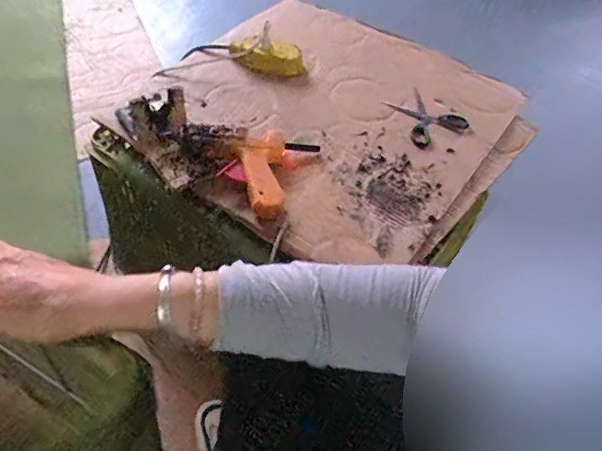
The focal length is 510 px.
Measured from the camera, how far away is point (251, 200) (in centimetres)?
71.3

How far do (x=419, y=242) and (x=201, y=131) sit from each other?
35.4 cm

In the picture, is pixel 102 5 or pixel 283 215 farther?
pixel 102 5

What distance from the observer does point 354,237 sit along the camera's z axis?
692 millimetres

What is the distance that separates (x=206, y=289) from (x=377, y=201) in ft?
1.46

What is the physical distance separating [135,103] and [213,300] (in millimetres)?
495

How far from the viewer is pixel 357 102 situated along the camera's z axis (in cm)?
89.0

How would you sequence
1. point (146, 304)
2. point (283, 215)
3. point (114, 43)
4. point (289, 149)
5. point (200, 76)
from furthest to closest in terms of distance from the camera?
point (114, 43) → point (200, 76) → point (289, 149) → point (283, 215) → point (146, 304)

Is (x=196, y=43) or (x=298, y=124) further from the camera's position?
(x=196, y=43)

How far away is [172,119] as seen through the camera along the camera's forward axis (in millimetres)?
750

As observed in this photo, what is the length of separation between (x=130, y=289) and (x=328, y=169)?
49.0 centimetres

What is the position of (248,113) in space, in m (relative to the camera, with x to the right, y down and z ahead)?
(-0.088, -0.189, 0.855)

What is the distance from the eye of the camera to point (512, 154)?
33.24 inches

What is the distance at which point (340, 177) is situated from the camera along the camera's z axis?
0.77 m

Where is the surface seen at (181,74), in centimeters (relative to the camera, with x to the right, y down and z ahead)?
(-20.9, -26.5, 88.6)

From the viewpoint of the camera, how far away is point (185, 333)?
13.50 inches

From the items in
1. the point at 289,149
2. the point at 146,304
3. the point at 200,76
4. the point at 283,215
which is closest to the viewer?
the point at 146,304

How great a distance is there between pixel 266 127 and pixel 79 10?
110.5 cm

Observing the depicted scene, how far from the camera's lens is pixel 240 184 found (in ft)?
2.39

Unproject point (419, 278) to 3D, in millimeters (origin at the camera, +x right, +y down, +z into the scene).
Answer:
(85, 38, 364)

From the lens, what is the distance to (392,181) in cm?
77.0

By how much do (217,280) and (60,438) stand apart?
2.226 ft
